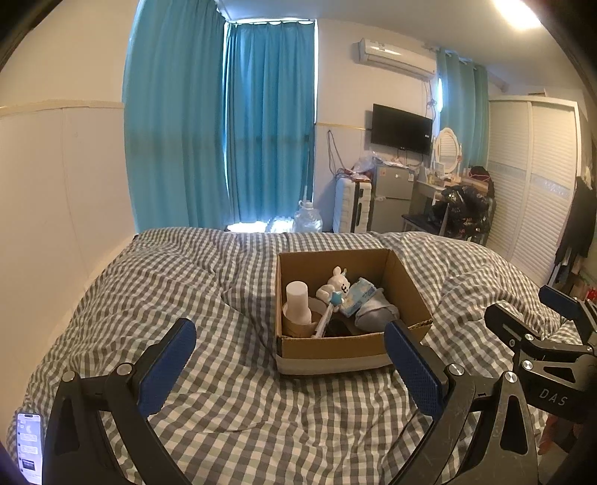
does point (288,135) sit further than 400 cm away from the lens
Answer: No.
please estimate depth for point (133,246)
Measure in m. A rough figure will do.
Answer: 0.60 m, roughly.
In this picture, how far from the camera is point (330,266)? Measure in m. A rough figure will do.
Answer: Roughly 0.43 m from the viewpoint.
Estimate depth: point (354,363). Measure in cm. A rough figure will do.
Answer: Its depth is about 29 cm.
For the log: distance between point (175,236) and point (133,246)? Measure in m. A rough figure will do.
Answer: roughly 0.15 m
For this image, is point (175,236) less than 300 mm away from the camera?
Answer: No.
